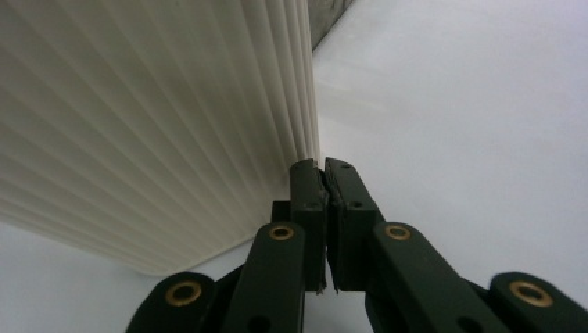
the spot at pixel <511, 194> distance to camera = 126 mm
3D dist the spot at pixel <499, 29> to the spot at pixel <355, 299> = 173 mm
depth at the spot at pixel <445, 81> = 160 mm
the spot at pixel <499, 29> distance from lens = 174 mm
